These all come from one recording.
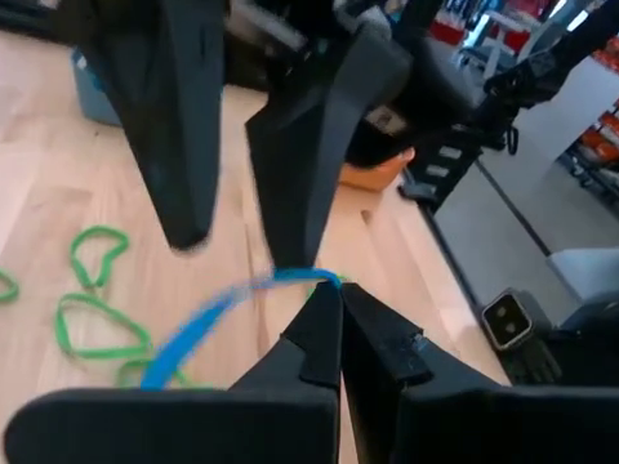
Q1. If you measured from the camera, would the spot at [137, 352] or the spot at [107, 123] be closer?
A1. The spot at [137, 352].

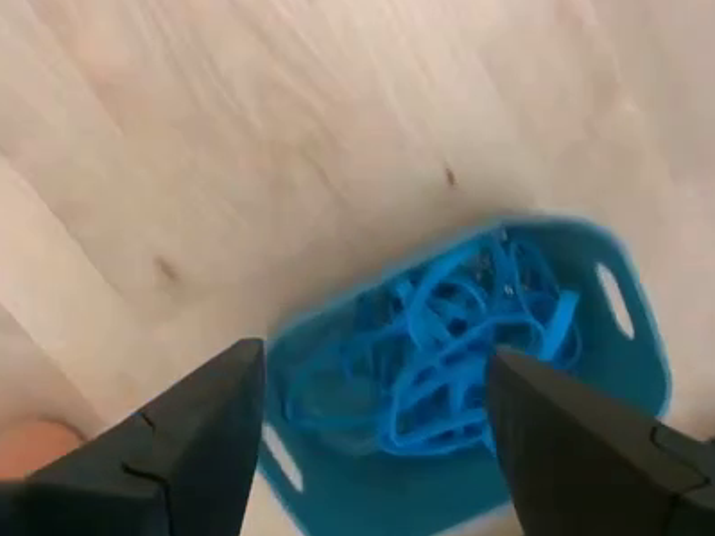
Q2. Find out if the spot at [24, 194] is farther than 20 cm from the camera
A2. Yep.

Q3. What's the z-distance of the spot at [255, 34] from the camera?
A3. 22.9 cm.

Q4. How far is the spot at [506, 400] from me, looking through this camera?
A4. 9.9 cm.

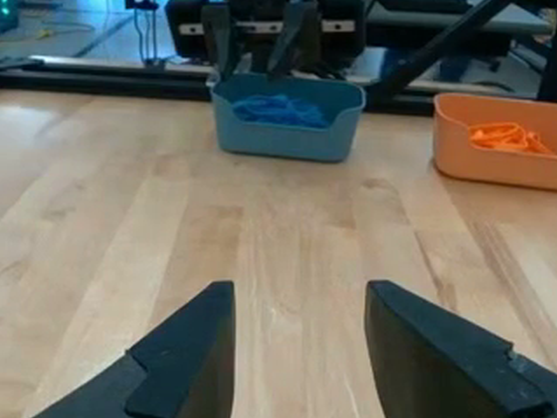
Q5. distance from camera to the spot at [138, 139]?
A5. 60.1 cm.

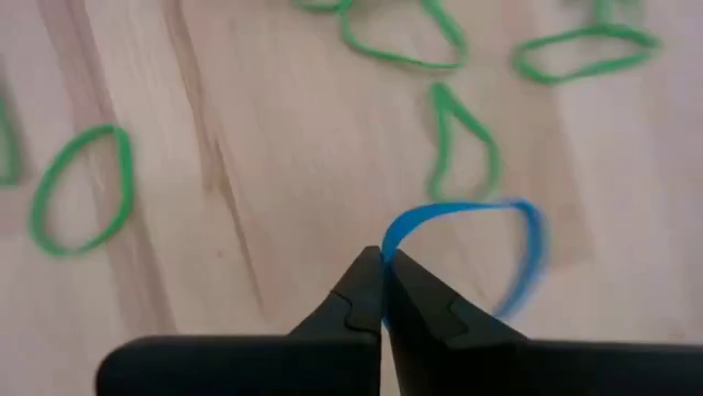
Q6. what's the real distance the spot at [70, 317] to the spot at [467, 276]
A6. 21.1 cm.

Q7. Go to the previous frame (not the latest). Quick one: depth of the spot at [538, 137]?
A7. 60.4 cm.

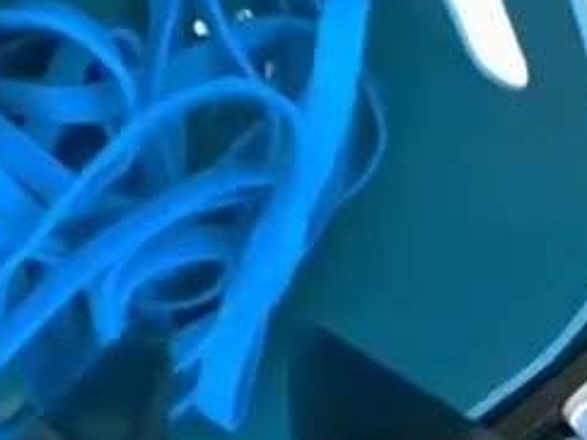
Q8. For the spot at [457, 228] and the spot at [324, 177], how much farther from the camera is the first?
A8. 2.3 cm.

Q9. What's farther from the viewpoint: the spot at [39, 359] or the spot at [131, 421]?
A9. The spot at [39, 359].

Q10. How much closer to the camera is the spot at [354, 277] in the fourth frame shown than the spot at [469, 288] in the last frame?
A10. 5.8 cm.

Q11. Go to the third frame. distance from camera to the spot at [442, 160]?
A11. 56.5 cm.

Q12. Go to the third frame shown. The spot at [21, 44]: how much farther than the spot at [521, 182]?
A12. 341.6 cm.

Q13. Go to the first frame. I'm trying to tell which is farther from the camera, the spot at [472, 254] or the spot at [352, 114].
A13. The spot at [472, 254].

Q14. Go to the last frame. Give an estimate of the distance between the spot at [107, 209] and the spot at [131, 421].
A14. 5.7 cm.

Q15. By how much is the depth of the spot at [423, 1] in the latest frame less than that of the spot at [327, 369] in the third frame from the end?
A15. 19.4 cm.

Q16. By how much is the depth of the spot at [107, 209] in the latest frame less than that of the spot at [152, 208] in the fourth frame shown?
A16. 6.3 cm.

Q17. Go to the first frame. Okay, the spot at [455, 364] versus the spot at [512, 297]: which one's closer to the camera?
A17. The spot at [455, 364].

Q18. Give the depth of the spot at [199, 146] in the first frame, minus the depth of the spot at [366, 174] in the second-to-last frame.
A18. -10.1 cm.

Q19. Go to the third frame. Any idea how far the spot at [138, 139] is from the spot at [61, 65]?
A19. 26.8 cm.

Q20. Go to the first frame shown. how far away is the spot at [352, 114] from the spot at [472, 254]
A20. 200.5 cm.

